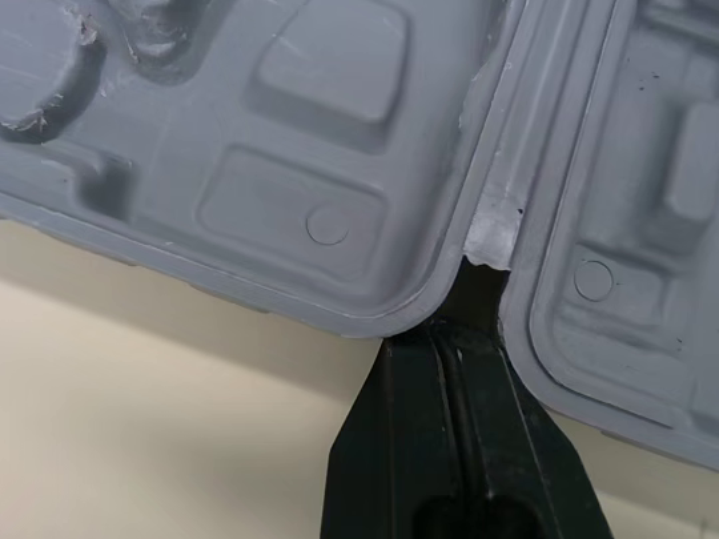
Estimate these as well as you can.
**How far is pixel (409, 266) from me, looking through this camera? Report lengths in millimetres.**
Looks like 93 millimetres.

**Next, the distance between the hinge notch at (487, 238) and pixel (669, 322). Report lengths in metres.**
They're about 0.045 metres apart.

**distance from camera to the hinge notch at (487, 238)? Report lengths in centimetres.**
It's roughly 8.0 centimetres from the lens.

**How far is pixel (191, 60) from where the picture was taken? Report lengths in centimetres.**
I'd estimate 10.6 centimetres.

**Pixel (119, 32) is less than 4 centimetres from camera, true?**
No.

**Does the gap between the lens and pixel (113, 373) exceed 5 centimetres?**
Yes.

